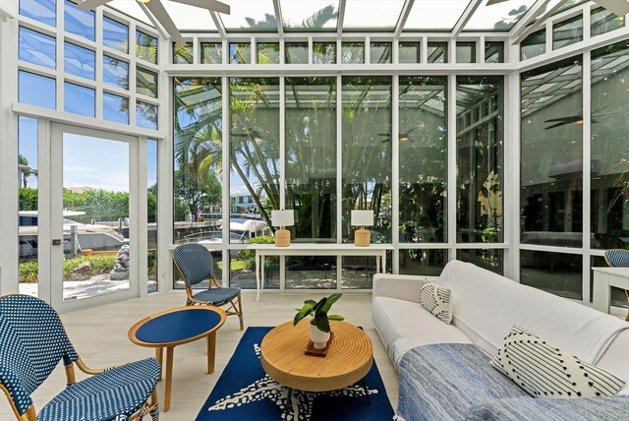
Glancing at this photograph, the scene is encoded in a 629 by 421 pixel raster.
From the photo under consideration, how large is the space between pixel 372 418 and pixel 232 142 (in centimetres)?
415

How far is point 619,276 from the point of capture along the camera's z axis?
7.65ft

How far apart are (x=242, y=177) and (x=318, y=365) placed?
11.2ft

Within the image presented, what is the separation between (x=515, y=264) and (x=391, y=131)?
305 cm

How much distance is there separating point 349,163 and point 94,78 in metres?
4.05

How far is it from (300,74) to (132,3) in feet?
8.66

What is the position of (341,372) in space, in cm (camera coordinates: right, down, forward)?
(17, 100, 154)

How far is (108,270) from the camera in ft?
12.5

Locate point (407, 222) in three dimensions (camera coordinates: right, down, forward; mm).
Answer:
(1613, 213, 4332)

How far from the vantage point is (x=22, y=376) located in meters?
1.20

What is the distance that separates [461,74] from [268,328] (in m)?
4.95

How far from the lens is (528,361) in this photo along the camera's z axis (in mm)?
1362

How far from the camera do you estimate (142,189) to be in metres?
4.06

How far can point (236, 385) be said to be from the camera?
2.00m

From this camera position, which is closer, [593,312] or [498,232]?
[593,312]

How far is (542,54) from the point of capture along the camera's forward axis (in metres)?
3.90

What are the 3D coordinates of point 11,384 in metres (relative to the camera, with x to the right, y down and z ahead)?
(-1.30, 0.74, 1.07)

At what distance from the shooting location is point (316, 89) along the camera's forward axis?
437cm

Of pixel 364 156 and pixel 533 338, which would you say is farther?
pixel 364 156

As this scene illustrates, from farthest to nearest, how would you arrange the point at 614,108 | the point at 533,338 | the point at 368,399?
the point at 614,108, the point at 368,399, the point at 533,338

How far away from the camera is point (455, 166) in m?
4.27

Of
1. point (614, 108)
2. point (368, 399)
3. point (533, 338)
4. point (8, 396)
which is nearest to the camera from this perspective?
point (8, 396)

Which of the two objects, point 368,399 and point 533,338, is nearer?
point 533,338
